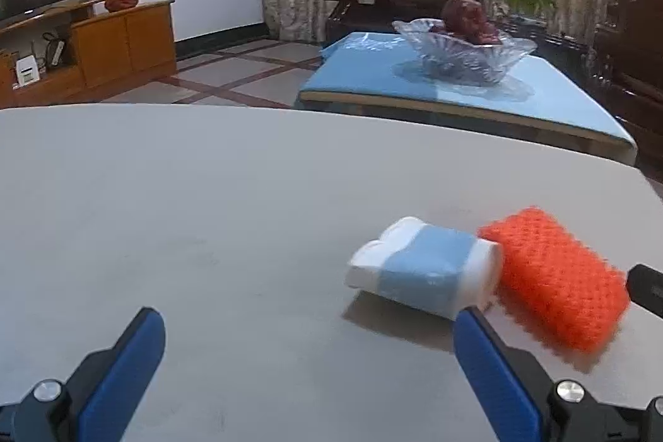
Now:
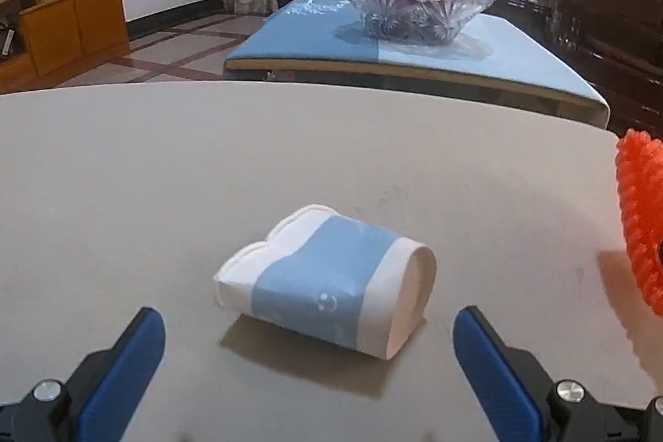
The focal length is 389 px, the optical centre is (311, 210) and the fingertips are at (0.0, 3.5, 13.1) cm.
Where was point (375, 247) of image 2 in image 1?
[462, 245]
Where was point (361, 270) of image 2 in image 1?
[456, 258]
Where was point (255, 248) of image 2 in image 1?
[373, 244]
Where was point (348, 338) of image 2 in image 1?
[446, 308]
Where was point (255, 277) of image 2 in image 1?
[380, 263]
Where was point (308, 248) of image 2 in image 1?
[412, 245]
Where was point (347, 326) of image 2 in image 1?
[448, 296]
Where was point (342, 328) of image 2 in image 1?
[444, 297]
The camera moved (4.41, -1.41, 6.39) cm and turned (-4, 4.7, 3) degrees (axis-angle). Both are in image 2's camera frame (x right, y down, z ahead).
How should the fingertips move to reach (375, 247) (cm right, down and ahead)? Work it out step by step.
In image 1: (462, 245)
Lens distortion: too large to triangulate
Estimated depth ≈ 15.3 cm
Right of the camera = (x - centre x) * depth / focal length = (375 - 311) * 15.3 / 389 = 2.5 cm
Down from the camera = (y - centre y) * depth / focal length = (247 - 210) * 15.3 / 389 = 1.5 cm
From the fingertips = (right, down, depth) - fingertips = (2.5, 1.5, 15.3) - (0.0, 3.5, 13.1) = (2.5, -2.0, 2.2) cm
Between the fingers? no
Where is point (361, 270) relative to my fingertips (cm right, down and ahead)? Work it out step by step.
In image 1: (456, 258)
Lens distortion: too large to triangulate
Estimated depth ≈ 14.2 cm
Right of the camera = (x - centre x) * depth / focal length = (361 - 311) * 14.2 / 389 = 1.8 cm
Down from the camera = (y - centre y) * depth / focal length = (270 - 210) * 14.2 / 389 = 2.2 cm
From the fingertips = (right, down, depth) - fingertips = (1.8, 2.2, 14.2) - (0.0, 3.5, 13.1) = (1.8, -1.3, 1.1) cm
Between the fingers? maybe
